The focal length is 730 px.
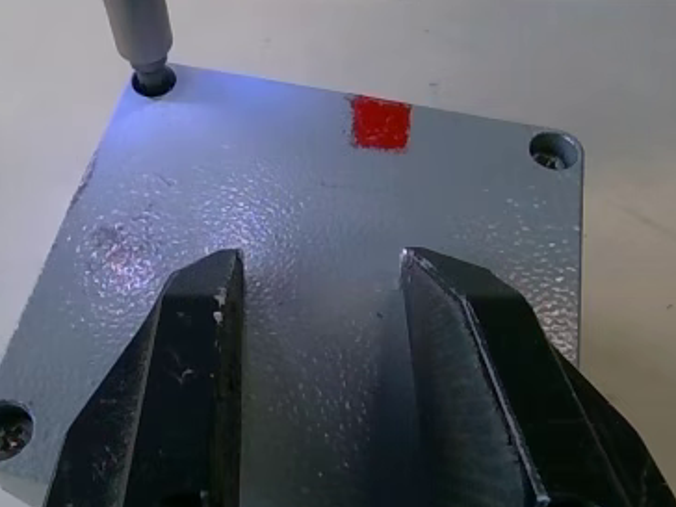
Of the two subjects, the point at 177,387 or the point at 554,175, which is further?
the point at 554,175

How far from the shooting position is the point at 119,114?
0.117 metres

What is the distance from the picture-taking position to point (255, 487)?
0.298 feet

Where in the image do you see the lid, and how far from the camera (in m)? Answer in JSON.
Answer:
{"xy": [309, 272], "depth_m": 0.107}

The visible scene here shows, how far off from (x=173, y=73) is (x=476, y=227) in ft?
0.184

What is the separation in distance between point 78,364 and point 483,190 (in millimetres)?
66

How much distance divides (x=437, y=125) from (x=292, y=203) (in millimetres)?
28

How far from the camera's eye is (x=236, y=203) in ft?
0.365

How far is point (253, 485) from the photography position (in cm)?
9.1

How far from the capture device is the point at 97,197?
0.109 metres

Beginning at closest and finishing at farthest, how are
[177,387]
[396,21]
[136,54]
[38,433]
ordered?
[177,387]
[38,433]
[136,54]
[396,21]

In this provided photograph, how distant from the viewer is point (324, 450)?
0.308ft

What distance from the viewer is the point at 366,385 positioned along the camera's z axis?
9.9 cm

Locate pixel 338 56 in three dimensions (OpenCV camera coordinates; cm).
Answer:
(0.0, -5.4, 20.0)

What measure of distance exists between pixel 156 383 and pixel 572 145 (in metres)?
0.083

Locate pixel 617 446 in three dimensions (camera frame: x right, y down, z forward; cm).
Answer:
(2.5, 1.8, 7.1)

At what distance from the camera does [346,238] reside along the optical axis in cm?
11.0

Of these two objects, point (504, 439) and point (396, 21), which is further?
point (396, 21)
